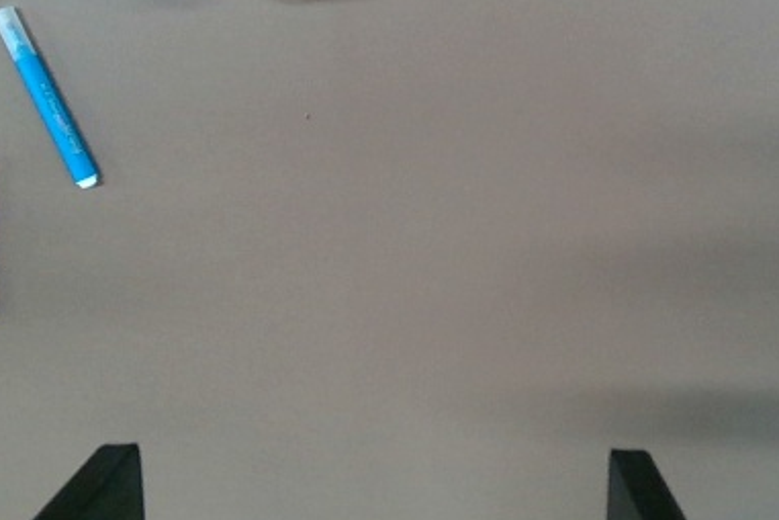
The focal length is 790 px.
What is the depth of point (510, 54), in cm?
54.0
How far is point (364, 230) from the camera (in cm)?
57.5
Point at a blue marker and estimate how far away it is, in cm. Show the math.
Pixel: (52, 107)
Endpoints: (0, 8), (91, 185)
Span in pixels = √((91 − 0)² + (185 − 8)²) = 199 px
Actual span ≈ 13.4 cm
Depth = focal length × actual span / span in pixels = 790 × 13.4 / 199 = 53.2 cm
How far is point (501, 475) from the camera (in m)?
0.626
